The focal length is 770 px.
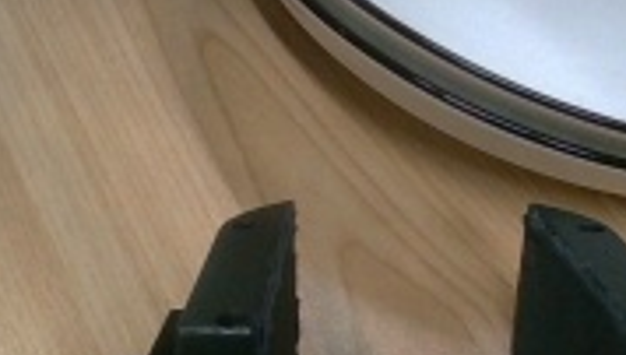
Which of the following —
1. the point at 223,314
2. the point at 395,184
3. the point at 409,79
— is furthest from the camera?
the point at 395,184

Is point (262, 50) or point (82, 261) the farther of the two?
point (262, 50)

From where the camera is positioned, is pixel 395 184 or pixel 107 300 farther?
pixel 395 184

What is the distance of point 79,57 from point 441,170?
7.8 centimetres

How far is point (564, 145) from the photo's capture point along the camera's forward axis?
11.8 cm

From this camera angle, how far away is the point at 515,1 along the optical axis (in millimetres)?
173

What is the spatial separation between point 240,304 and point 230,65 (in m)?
0.096

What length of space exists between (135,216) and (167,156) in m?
0.015

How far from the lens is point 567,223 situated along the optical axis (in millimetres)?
107

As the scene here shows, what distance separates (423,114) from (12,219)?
7.6cm

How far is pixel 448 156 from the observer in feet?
0.512

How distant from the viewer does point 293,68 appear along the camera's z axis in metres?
0.166

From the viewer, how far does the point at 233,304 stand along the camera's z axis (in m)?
0.077

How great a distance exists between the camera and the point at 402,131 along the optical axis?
6.25 inches

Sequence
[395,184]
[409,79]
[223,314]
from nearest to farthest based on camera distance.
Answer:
[223,314] < [409,79] < [395,184]

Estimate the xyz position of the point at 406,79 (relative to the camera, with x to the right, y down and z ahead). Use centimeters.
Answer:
(1.5, -1.6, 12.4)

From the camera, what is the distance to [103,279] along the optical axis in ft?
0.436

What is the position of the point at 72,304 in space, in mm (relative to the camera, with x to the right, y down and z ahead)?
(-41, 22, 130)

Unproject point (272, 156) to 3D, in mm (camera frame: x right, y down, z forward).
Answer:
(-8, -4, 152)

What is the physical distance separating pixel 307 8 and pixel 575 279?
6.9 centimetres

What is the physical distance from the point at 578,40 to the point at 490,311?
0.068m

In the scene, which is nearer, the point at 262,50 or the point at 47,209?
the point at 47,209

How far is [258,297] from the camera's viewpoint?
0.257 ft
